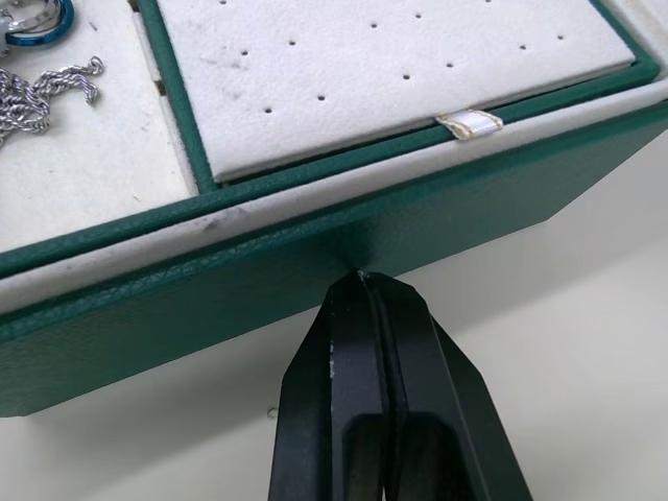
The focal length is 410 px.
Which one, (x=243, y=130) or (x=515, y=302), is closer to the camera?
(x=243, y=130)

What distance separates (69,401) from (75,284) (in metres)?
0.068

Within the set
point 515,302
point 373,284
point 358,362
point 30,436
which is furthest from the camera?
point 515,302

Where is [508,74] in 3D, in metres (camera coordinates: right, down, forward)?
(0.036, -0.035, 0.082)

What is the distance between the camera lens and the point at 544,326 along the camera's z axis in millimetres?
130

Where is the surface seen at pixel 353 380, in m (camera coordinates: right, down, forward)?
(0.003, 0.019, 0.061)

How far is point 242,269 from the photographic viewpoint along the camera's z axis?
0.073m

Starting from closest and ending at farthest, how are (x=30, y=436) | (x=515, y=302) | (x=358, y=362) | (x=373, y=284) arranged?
(x=358, y=362), (x=373, y=284), (x=30, y=436), (x=515, y=302)

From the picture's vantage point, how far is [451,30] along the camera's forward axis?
0.086 metres

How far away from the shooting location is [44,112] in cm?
9.2

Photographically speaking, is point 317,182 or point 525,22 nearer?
point 317,182

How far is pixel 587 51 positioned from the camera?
0.086 metres

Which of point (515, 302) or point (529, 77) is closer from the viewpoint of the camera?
point (529, 77)

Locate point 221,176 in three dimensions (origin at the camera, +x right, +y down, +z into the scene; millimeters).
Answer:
(-19, -12, 70)

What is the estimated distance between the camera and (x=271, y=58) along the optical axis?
0.265ft

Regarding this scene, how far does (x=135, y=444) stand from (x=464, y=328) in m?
0.099

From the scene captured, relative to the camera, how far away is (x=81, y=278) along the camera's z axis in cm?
6.1

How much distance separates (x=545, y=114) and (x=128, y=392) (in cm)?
12.1

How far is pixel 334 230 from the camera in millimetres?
74

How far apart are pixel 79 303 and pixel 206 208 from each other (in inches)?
0.97

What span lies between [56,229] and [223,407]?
6.2 centimetres

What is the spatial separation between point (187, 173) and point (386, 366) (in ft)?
0.168

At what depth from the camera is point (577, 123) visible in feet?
0.264
